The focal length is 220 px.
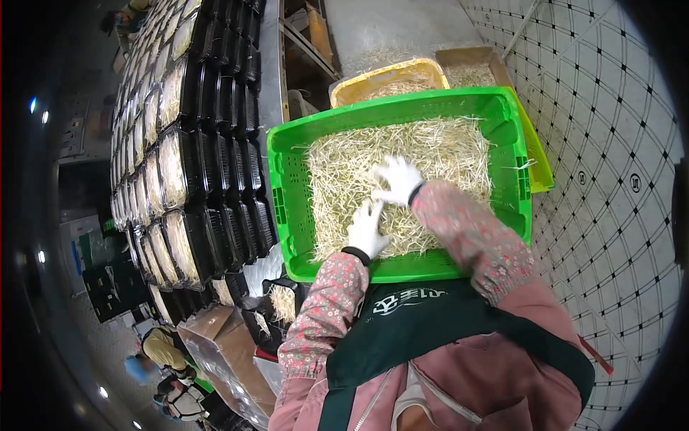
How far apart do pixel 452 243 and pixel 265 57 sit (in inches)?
30.81

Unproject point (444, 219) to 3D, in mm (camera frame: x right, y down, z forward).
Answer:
(164, 12, 374)

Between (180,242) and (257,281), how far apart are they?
1.279ft

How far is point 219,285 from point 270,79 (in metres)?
0.747

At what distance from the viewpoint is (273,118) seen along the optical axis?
591mm

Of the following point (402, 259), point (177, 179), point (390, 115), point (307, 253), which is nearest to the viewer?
point (177, 179)

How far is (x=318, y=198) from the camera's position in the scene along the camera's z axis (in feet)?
2.096

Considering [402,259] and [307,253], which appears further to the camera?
[307,253]

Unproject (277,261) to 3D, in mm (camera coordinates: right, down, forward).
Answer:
(-244, 156, 670)

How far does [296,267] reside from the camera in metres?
0.553

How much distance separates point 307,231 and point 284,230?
8.7 cm

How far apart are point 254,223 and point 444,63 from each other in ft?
4.248

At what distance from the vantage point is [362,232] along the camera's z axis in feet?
1.677

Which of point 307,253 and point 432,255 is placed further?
point 307,253

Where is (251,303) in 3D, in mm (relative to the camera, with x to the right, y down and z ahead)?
(-394, 350, 744)

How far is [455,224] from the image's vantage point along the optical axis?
1.120ft

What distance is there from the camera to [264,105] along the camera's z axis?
0.597 meters

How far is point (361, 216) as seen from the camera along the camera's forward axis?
1.753ft

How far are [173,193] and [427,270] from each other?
610mm

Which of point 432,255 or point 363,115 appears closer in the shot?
point 363,115

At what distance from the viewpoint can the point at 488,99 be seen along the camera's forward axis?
377 mm

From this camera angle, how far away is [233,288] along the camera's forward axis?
2.354 ft

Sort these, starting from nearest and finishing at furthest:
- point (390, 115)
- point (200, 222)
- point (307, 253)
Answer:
point (200, 222) < point (390, 115) < point (307, 253)
